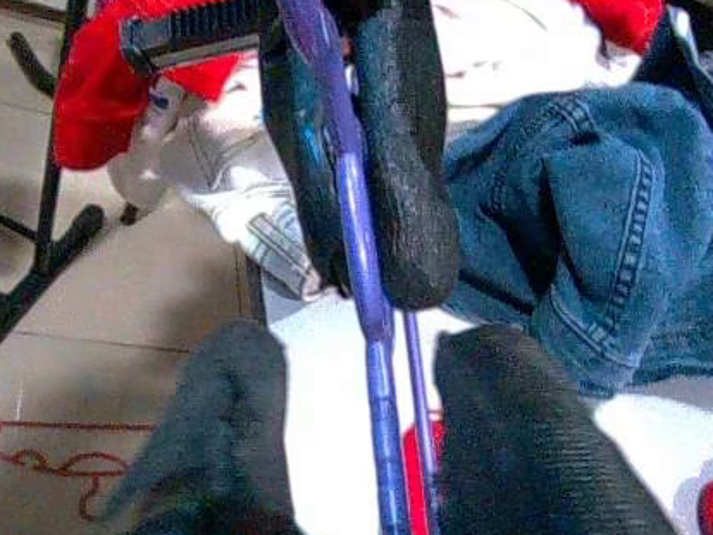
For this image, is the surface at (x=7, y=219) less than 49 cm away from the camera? No.
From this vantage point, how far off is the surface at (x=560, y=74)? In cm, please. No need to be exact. 46 cm.
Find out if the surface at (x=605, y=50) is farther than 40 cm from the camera Yes.
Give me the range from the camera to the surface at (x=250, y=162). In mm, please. 405 mm.
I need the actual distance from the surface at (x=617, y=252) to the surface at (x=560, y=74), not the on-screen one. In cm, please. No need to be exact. 15 cm.
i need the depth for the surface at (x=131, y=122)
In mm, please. 550 mm.
